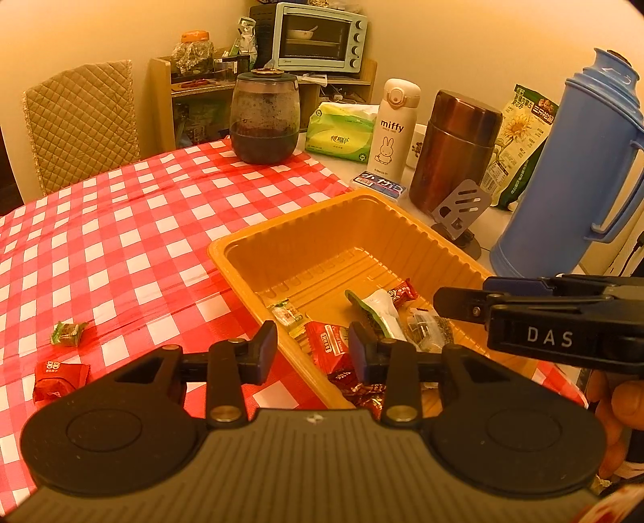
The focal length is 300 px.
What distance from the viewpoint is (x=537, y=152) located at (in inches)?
16.27

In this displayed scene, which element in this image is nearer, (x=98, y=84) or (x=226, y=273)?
(x=226, y=273)

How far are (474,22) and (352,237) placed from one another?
0.978 m

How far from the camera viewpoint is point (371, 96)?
4.057ft

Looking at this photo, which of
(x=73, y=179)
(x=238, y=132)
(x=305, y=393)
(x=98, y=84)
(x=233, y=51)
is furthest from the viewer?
(x=233, y=51)

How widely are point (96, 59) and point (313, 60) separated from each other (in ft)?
2.993

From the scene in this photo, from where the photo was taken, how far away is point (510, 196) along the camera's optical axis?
493mm

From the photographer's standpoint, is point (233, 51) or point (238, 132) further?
point (233, 51)

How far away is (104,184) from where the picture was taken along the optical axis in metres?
0.433

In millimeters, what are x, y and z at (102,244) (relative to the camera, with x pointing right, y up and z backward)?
(-276, 12, -323)

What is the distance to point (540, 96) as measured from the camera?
40.2 cm

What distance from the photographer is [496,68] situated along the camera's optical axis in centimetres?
71.6

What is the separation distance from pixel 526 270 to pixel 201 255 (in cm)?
41.3

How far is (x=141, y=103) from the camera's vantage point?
39.31 inches

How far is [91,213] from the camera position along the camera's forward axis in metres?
0.361

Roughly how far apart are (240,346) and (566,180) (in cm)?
37.2

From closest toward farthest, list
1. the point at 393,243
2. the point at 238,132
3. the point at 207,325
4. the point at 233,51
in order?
the point at 207,325, the point at 393,243, the point at 238,132, the point at 233,51

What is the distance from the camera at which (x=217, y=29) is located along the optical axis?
98.6 cm

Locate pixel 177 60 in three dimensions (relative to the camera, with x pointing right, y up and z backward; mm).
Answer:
(-513, 729, -875)

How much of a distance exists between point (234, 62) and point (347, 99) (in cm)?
54.2

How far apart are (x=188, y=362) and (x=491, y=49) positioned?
3.707 feet

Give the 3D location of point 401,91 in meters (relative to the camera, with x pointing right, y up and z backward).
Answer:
(0.136, 0.252, -0.402)

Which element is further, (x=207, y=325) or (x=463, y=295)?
(x=207, y=325)
